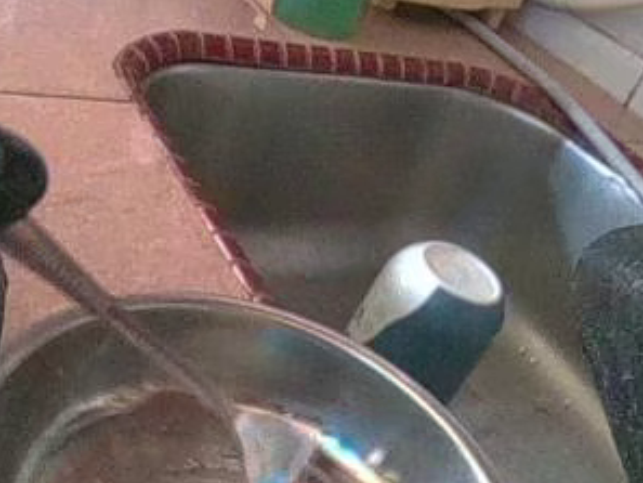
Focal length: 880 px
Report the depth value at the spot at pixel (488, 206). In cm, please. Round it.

Approximately 64 cm

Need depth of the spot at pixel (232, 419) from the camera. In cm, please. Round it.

Approximately 25 cm

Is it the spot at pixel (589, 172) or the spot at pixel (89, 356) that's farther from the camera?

The spot at pixel (589, 172)

